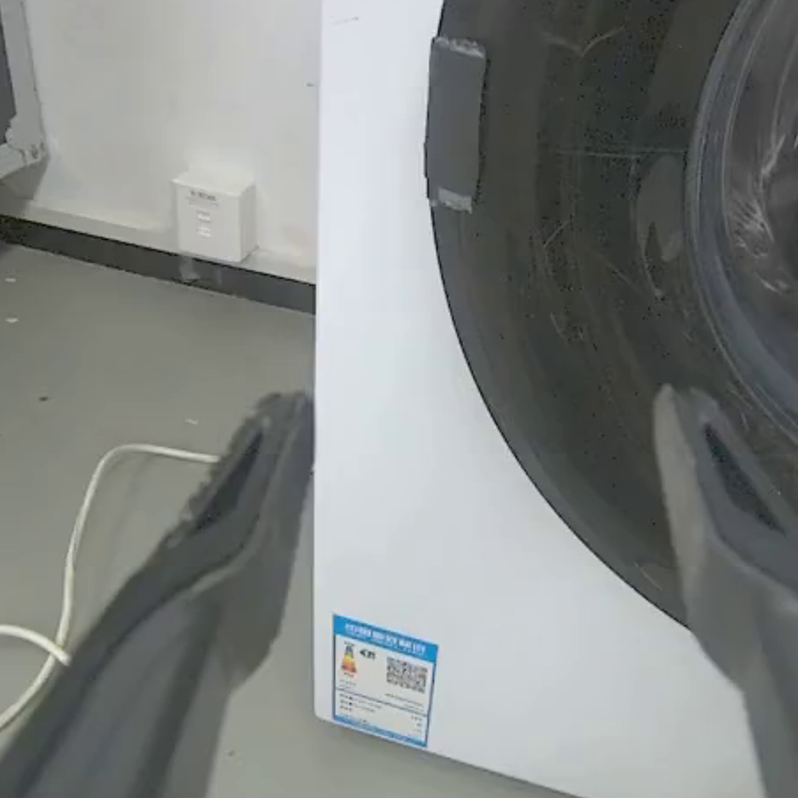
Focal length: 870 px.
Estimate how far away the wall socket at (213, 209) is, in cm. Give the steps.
True size: about 11.6 cm
Endpoints: (212, 166), (216, 259)
Apparent size = sqrt((216 - 212)^2 + (259 - 166)^2) = 93 px
Distance from the camera = focal length * true size / apparent size = 870 * 11.6 / 93 = 108.5 cm
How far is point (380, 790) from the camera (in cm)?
58.4
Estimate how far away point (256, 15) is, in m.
0.93
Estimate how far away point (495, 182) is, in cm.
32.8
